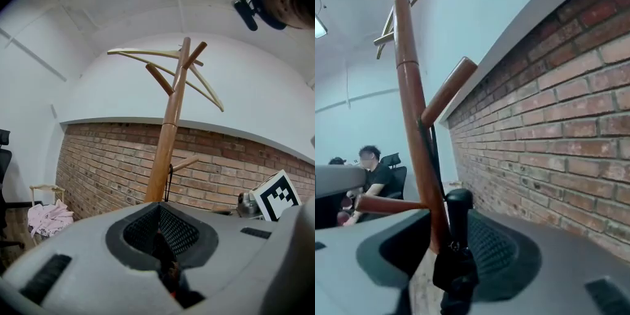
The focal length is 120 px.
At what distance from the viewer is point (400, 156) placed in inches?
66.23

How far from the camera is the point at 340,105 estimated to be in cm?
119.6

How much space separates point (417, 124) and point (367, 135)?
2.07 m

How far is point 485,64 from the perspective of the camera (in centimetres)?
47.5

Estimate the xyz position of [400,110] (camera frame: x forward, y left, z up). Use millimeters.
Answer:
(1637, 1114, 754)

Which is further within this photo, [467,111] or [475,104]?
[467,111]

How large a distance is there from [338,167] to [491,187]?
94.5 cm

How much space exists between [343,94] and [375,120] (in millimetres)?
808

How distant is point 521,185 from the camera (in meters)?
0.64

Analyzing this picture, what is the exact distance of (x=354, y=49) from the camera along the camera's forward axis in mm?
1104

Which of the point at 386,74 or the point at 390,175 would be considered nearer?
the point at 390,175

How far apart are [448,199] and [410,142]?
0.08 m

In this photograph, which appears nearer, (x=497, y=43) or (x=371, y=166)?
(x=497, y=43)

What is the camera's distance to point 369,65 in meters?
1.31

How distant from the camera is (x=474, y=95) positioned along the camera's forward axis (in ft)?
2.88

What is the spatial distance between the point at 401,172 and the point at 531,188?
4.532ft

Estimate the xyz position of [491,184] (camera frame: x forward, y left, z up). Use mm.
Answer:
(950, -146, -205)

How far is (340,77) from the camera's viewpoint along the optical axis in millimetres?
1102

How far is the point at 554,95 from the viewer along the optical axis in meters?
0.37

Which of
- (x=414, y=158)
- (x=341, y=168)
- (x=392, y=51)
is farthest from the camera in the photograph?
(x=392, y=51)

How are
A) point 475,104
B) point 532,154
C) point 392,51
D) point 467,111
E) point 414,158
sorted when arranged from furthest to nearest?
1. point 392,51
2. point 467,111
3. point 475,104
4. point 532,154
5. point 414,158

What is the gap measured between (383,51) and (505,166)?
8.819 ft

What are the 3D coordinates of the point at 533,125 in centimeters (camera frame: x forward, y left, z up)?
(49.1, -25.6, 12.6)
